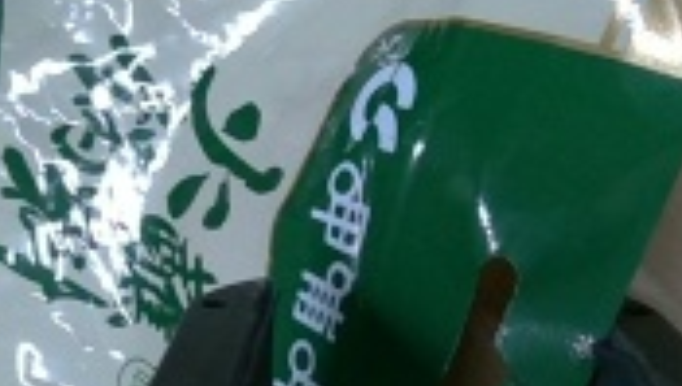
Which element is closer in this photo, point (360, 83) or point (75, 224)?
point (360, 83)

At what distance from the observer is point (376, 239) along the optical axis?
0.367 feet

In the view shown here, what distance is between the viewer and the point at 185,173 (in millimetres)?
137

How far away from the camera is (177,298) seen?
13.5 centimetres

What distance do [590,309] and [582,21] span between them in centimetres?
3.6

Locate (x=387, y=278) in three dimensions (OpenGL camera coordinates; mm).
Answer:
(6, -11, -109)

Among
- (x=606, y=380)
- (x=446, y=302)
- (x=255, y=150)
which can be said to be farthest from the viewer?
(x=255, y=150)

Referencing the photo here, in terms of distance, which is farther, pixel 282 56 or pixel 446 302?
pixel 282 56

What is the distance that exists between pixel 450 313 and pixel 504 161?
0.77 inches

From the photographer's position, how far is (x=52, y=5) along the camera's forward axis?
5.74 inches

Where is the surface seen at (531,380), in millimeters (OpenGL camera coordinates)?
(20, -20, -87)

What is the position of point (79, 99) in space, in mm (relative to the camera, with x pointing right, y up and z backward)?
(-44, 15, -144)

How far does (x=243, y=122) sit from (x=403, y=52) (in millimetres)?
29

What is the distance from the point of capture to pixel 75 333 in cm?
14.4

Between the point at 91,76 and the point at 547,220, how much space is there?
82 mm

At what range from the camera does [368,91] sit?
4.66 inches

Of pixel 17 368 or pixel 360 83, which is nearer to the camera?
pixel 360 83

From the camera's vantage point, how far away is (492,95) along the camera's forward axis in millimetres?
105

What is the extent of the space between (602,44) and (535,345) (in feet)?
0.117

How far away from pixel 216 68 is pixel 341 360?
5.2cm

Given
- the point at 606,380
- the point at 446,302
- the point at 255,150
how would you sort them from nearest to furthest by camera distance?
the point at 606,380 → the point at 446,302 → the point at 255,150

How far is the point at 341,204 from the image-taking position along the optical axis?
0.117 meters

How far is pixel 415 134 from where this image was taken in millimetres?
111
